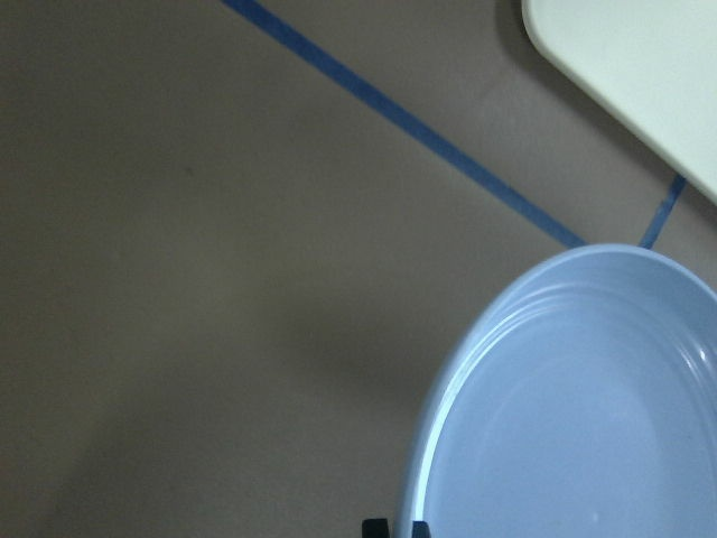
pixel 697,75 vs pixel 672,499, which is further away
Pixel 697,75 sits farther back.
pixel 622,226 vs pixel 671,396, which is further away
Pixel 622,226 sits farther back.
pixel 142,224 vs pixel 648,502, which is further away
Pixel 142,224 sits farther back.
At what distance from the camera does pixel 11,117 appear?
22.3 cm from the camera.
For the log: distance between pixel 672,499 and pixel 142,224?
Just about 26.0 cm.
